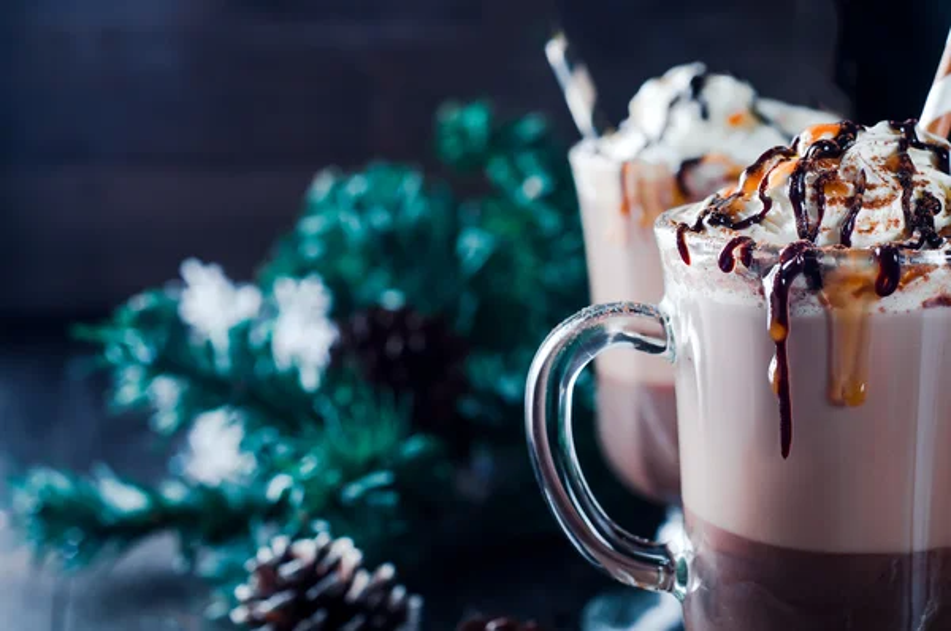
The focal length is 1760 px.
- Give an estimate of the distance between the pine cone near (414, 363) and the glass mug near (630, 279). Tell me briefly.
- 5.1 inches or so.
- Which of the two, the glass mug near (630, 279) or the pine cone near (414, 363), is further from the camera? Tell me briefly.
- Looks like the pine cone.
- Range to the spot at (710, 175)? Tell me briefly.
- Approximately 19.6 inches.
- The spot at (858, 376) vs the white straw near (574, 86), which is nearer the lens? Answer in a sentence.
- The spot at (858, 376) is the nearer one.
- how far away is the spot at (870, 479) from the camera in this shot
Tell me briefly.
- Estimated at 16.0 inches.
- Tell me the distance from the viewpoint to the spot at (824, 514). Tell me briefly.
- Around 16.1 inches.
